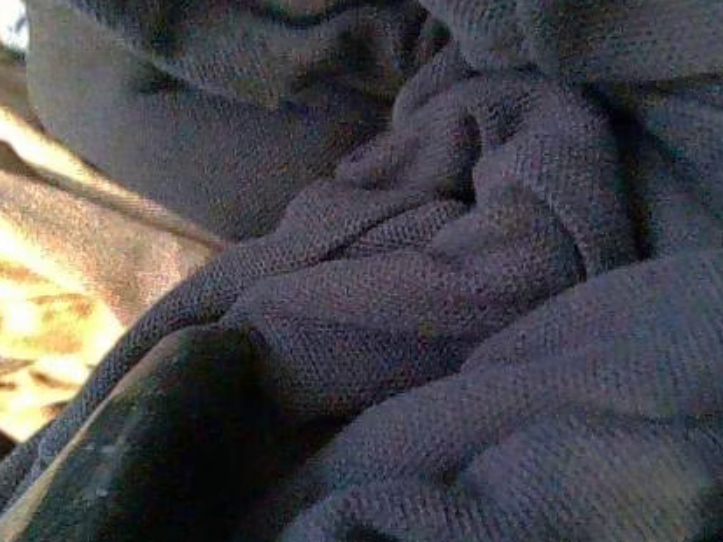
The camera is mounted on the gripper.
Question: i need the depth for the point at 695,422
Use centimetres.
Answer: 5.8 cm

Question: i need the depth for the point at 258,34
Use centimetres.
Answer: 9.6 cm

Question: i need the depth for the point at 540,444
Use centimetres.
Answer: 5.8 cm

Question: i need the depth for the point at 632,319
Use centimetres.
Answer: 6.2 cm

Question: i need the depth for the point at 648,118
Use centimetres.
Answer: 7.5 cm

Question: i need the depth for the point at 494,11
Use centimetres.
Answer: 7.8 cm

